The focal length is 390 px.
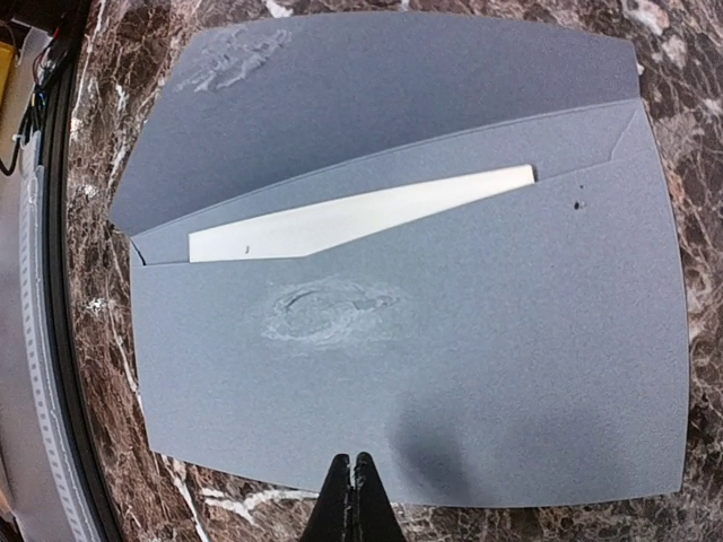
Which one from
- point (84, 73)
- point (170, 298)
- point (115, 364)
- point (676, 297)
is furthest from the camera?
point (84, 73)

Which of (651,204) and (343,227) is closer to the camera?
(651,204)

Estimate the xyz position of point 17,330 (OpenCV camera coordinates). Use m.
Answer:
(-0.327, 0.057, 0.279)

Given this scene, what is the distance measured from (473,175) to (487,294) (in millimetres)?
33

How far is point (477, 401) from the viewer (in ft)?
0.324

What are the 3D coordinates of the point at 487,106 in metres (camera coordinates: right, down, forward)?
(0.037, -0.045, 0.094)

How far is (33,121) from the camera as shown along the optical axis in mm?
293

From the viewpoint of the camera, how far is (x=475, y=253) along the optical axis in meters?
0.101

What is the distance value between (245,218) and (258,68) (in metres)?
0.059

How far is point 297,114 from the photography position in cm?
10.6

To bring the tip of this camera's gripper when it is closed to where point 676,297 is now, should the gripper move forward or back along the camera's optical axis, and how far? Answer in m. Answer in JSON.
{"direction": "back", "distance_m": 0.018}

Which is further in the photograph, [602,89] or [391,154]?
[391,154]

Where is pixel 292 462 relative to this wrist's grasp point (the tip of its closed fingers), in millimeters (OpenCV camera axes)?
(-21, 16, 32)

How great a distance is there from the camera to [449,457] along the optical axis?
3.99 inches

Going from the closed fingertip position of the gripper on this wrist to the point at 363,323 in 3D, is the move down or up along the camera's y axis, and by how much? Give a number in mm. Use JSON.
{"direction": "up", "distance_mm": 37}

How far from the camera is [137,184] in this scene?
0.139 m

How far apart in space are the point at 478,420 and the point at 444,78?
0.301ft

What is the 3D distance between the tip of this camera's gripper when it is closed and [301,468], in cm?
3.9

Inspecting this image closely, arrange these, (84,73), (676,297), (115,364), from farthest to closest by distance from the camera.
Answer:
(84,73)
(115,364)
(676,297)

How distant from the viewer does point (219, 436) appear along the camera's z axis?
14.2cm

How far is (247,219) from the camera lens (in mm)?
138

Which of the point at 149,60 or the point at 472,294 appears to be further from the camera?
the point at 149,60

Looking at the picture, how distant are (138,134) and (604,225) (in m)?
0.215

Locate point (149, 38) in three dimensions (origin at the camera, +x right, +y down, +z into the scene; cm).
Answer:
(-12.5, -14.5, 18.9)

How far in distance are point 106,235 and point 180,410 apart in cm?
11.1

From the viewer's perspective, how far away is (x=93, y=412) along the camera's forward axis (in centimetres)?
20.0

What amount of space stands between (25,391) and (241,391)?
1.033 ft
